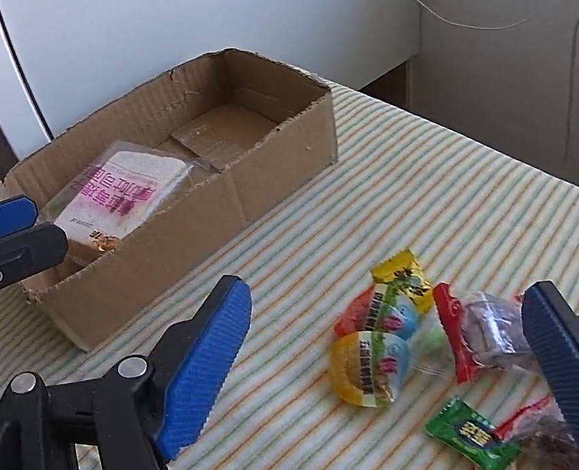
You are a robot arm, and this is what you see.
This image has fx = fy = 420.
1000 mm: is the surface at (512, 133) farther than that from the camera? no
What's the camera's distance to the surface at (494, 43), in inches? 21.6 in
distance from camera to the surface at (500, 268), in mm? 234 mm
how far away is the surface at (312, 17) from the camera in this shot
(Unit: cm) 49.8 cm
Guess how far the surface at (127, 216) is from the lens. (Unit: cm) 27.5 cm
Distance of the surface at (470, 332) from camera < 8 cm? no
